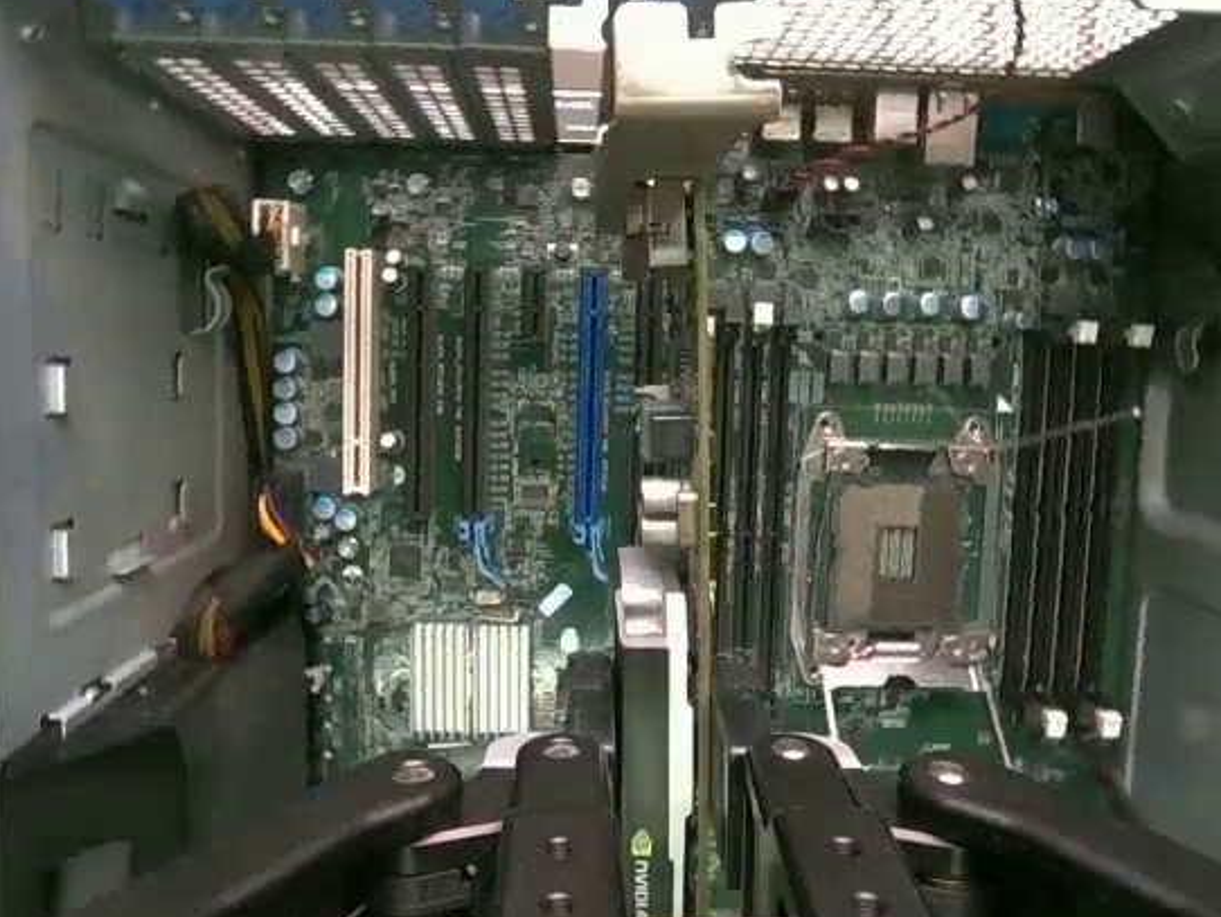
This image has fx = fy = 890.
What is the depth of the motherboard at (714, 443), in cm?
33.1
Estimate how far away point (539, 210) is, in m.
0.324
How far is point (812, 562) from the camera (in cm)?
33.2
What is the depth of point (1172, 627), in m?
0.315
